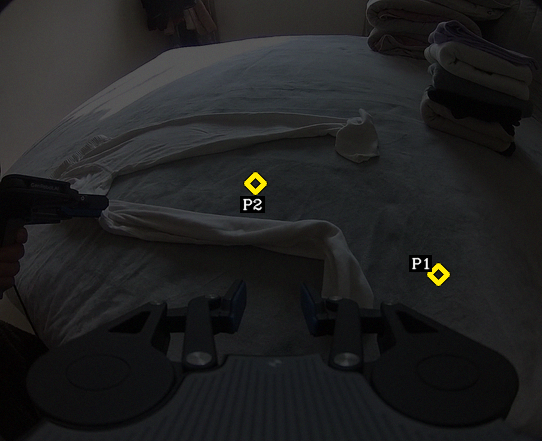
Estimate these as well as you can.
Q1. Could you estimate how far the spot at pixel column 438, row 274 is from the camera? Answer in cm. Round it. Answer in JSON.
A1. {"answer_cm": 19}

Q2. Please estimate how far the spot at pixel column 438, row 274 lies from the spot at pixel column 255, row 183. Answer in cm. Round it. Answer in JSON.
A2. {"answer_cm": 22}

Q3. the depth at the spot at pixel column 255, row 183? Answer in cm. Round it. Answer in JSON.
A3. {"answer_cm": 30}

